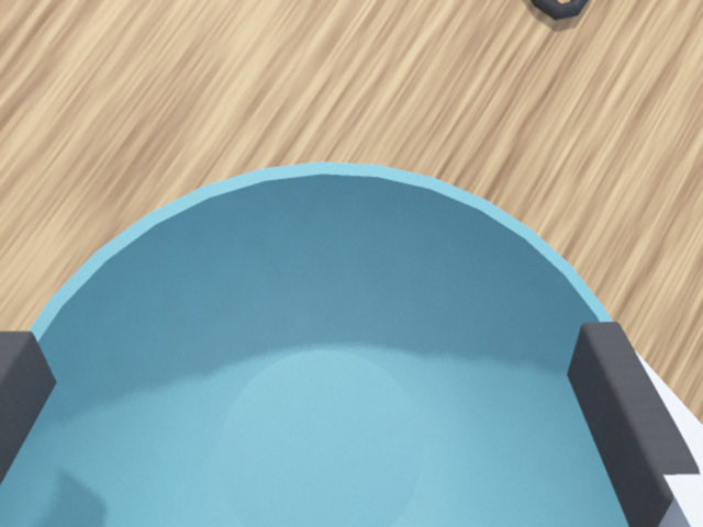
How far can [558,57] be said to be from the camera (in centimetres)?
20.8

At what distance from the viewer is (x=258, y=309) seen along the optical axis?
0.576ft

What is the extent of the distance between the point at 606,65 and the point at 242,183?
152 millimetres

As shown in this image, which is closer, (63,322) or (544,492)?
(63,322)

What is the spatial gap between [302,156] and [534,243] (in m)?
0.085

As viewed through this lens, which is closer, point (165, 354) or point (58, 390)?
point (58, 390)

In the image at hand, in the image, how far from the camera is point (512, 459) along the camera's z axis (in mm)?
176

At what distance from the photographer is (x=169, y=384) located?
0.553 feet

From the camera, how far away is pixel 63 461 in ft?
0.476

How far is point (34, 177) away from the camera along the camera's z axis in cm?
17.9

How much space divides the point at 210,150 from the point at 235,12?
48 millimetres

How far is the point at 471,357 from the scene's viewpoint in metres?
0.180

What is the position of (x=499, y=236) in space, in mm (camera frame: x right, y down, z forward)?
(38, -7, 148)

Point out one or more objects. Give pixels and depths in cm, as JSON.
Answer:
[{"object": "bowl", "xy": [315, 366], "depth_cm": 18.2}]

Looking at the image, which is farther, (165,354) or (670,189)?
(670,189)

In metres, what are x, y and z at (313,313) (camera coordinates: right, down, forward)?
(-0.012, 0.016, 0.182)

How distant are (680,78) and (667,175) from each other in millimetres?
38

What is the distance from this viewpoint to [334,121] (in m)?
0.194
